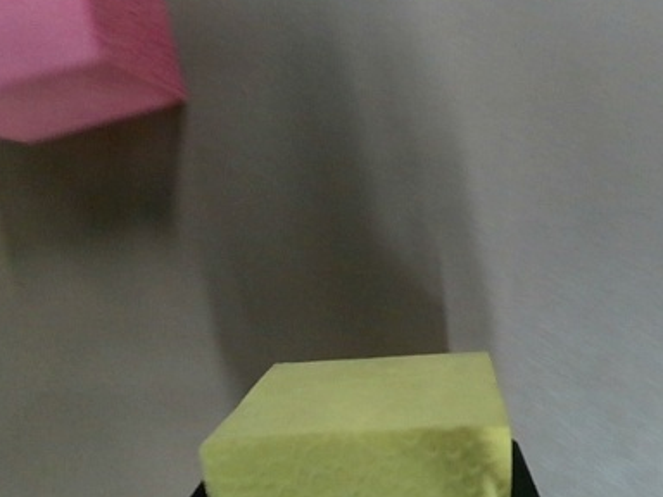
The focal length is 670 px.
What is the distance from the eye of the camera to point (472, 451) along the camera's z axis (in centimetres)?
11.8

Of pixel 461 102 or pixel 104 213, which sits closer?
pixel 461 102

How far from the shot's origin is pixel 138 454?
242 mm

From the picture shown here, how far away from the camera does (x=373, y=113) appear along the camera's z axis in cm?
22.5

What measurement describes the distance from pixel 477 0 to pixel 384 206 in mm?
76

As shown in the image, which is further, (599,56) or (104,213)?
(104,213)

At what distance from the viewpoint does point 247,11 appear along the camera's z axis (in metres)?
0.231

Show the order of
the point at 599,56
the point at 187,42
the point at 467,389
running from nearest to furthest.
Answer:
the point at 467,389, the point at 599,56, the point at 187,42

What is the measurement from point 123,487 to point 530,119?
0.617ft

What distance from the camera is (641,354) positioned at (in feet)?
0.698

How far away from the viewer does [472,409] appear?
5.04 inches

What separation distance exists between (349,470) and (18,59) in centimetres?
13.4

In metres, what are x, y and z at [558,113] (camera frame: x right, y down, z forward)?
(0.076, -0.045, 0.215)

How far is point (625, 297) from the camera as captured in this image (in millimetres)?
213

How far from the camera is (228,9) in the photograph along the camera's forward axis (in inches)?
9.13

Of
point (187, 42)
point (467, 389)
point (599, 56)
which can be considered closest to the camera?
point (467, 389)

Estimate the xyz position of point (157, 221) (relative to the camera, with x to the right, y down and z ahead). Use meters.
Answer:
(-0.058, -0.009, 0.237)

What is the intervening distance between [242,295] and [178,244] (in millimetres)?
28

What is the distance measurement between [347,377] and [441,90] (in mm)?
107

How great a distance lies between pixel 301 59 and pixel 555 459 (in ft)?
0.525

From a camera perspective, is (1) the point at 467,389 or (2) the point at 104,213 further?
(2) the point at 104,213

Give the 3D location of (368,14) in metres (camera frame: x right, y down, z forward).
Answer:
(0.013, -0.080, 0.224)

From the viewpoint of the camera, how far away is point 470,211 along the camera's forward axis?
0.221 meters
